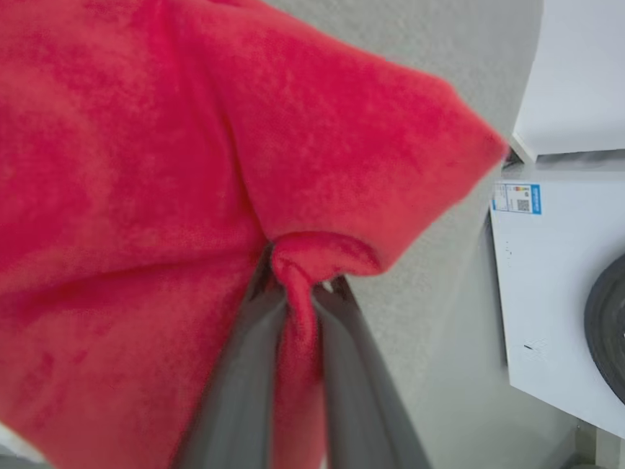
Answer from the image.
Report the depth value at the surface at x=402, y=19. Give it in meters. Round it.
~0.20 m
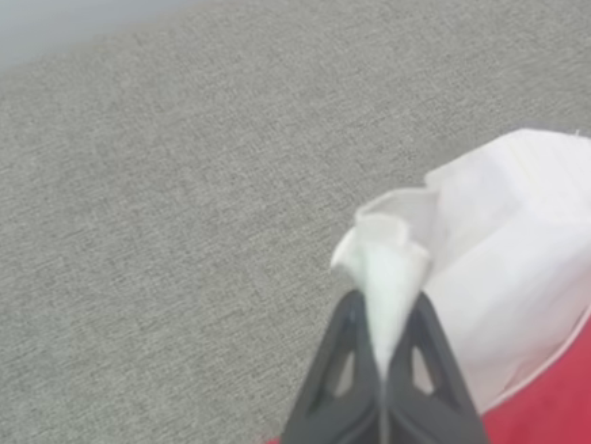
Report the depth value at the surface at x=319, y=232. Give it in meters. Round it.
~0.28 m
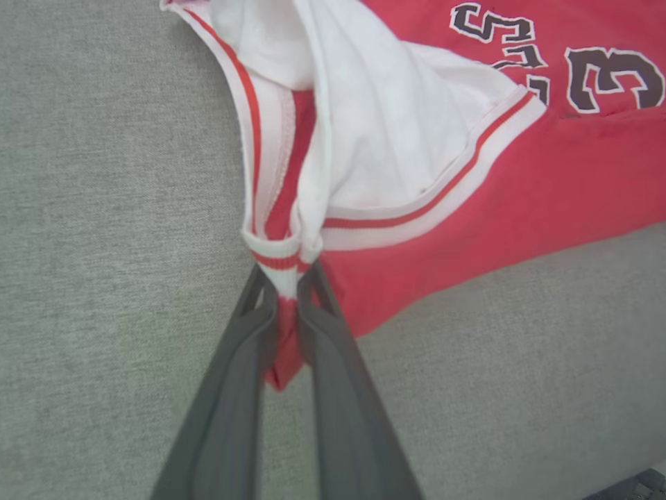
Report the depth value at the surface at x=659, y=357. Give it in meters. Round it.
~0.20 m
